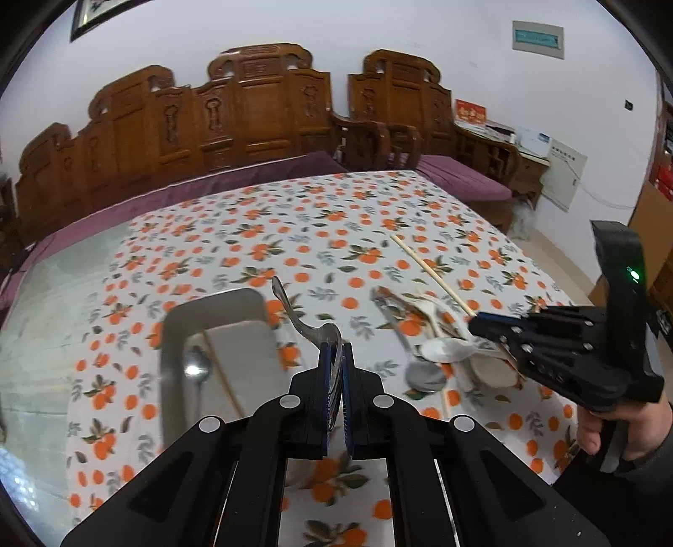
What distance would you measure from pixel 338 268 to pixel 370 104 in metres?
1.240

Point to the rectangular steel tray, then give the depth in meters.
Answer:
[176, 319], 0.254 meters

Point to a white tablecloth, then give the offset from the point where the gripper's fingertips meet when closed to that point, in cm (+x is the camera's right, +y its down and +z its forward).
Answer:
(320, 219), offset (-3.0, -16.6, 36.3)

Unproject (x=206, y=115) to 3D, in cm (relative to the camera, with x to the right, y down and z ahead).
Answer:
(-61.9, -82.0, 92.4)

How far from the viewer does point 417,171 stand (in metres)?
0.967

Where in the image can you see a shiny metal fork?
(294,314)

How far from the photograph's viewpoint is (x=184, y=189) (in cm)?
92.4

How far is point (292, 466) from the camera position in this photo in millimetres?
190

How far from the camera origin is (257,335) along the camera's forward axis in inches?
11.51

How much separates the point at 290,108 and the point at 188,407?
1302 millimetres

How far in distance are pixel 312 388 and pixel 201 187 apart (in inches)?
43.73

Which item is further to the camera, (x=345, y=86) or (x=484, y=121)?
(x=484, y=121)

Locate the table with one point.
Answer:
[51, 303]

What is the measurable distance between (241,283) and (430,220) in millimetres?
392

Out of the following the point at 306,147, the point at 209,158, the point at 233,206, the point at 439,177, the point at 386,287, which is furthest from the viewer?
the point at 306,147

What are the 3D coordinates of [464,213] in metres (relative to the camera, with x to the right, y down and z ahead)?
(0.309, -0.174, 0.552)

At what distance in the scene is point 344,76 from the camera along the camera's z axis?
1.049 metres

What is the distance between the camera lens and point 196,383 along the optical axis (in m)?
0.240

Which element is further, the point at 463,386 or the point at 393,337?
the point at 393,337

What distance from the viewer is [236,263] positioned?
1.286 ft

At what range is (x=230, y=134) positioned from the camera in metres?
1.014
